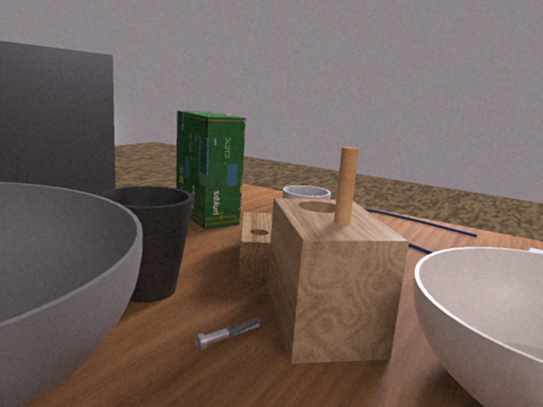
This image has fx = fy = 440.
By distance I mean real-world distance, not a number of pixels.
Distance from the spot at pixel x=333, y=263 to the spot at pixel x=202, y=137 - 25.8 centimetres
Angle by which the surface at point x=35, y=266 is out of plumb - 46 deg
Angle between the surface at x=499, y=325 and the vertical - 49 deg
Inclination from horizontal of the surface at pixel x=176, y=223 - 82 deg
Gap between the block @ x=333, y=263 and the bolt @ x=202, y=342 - 1.3 centimetres
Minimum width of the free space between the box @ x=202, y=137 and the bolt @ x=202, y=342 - 19.9 centimetres
